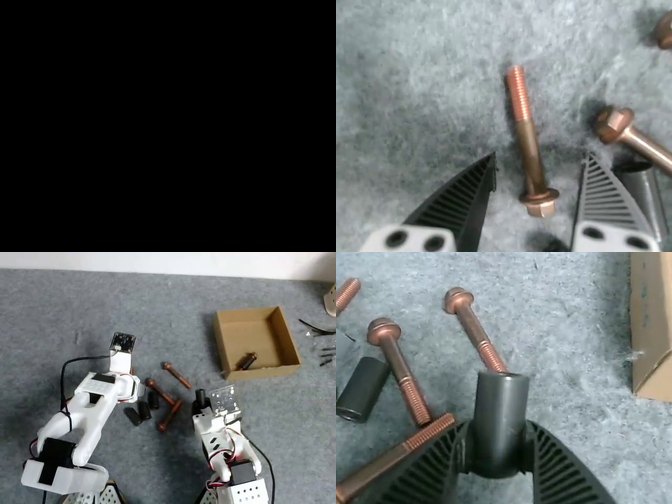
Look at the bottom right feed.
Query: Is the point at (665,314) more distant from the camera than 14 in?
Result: no
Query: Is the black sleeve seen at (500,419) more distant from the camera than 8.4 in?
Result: no
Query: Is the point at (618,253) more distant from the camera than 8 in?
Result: yes
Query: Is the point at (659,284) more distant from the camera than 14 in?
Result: no
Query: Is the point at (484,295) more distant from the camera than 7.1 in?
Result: yes
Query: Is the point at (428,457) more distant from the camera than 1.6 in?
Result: yes
